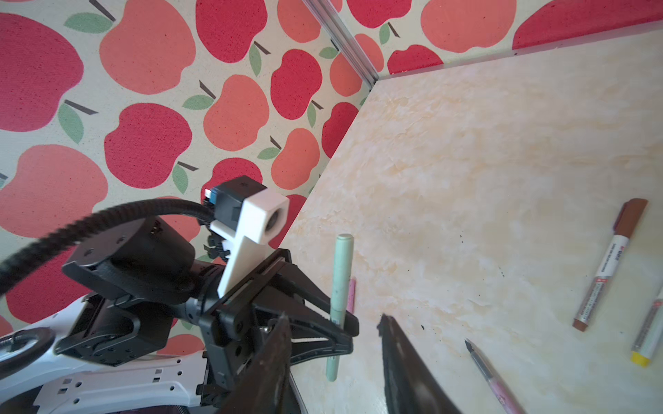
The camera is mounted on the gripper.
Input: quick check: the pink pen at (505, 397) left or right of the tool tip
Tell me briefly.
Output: Easy: right.
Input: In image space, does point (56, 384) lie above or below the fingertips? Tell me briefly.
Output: Point (56, 384) appears below the fingertips in the photo.
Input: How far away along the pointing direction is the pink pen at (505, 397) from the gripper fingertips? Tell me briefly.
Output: 6.5 cm from the fingertips.
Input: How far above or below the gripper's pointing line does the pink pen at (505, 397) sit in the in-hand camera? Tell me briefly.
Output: Target offset 19.9 cm down.
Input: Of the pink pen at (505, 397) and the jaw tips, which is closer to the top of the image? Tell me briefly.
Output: The jaw tips are nearer the top of the image than the pink pen at (505, 397).
